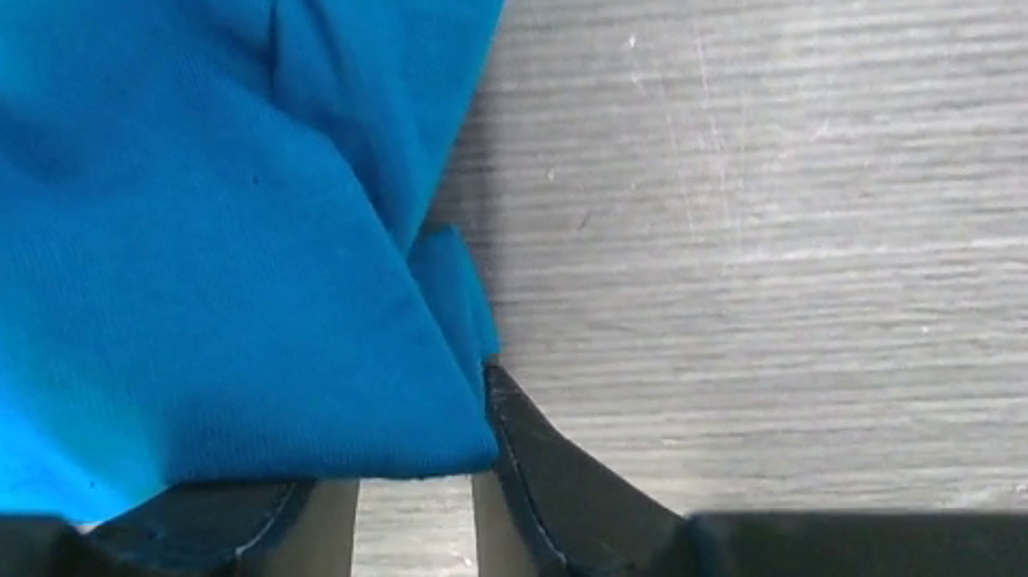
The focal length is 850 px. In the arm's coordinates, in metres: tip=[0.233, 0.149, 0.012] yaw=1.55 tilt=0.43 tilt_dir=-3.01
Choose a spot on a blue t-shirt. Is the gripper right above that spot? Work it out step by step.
Blue t-shirt: at (110, 48)
Going straight down, the gripper lands at: (412, 379)
Gap right in the image ≈ -0.041 m
Gap up in the image ≈ 0.059 m
Image right, in the arm's axes = (cos(yaw), sin(yaw)) = (cos(1.55), sin(1.55)) = (0.021, 1.000)
Image up, in the arm's axes = (-sin(yaw), cos(yaw)) = (-1.000, 0.021)
Move = gap right * image right + gap up * image up = -0.041 * (0.021, 1.000) + 0.059 * (-1.000, 0.021) = (-0.060, -0.040) m
New position = tip + move = (0.233, 0.149) + (-0.060, -0.040) = (0.173, 0.109) m
Length of the move = sqrt((-0.060)^2 + (-0.040)^2) = 0.072 m
Lined up (within 0.02 m)? 0.072 >= 0.02, so no
